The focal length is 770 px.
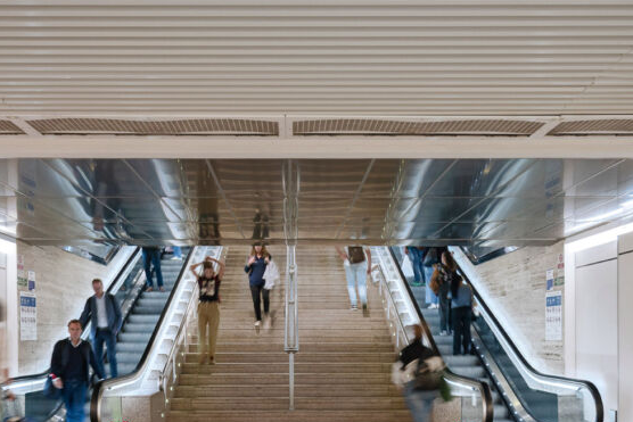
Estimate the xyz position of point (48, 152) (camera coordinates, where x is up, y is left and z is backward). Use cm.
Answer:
(46, 212, -605)

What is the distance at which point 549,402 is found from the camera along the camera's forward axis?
10030 mm

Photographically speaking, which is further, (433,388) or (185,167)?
(433,388)

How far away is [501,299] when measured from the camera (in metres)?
14.3

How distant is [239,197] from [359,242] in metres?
4.06

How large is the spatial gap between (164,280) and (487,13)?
13770 millimetres

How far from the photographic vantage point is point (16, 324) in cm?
1168

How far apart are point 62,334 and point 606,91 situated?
39.6 ft

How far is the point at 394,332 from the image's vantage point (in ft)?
44.2

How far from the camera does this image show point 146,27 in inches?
150

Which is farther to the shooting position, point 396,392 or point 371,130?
point 396,392

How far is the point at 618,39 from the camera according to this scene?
398cm

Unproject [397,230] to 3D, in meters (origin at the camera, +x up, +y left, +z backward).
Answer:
(-0.28, -1.14, -10.85)

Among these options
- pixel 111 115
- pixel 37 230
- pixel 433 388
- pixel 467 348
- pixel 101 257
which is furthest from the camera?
pixel 101 257

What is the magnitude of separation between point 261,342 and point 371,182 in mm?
6731

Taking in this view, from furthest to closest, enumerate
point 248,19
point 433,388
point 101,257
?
point 101,257, point 433,388, point 248,19

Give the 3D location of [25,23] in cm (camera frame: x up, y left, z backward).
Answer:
(90, 140, -369)

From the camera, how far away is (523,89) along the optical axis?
4717 millimetres

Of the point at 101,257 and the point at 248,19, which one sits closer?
the point at 248,19

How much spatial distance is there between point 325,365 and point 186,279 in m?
3.80

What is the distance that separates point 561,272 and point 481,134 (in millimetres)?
6075

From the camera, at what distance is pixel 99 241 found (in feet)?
39.2

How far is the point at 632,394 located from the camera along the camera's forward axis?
8.57 meters
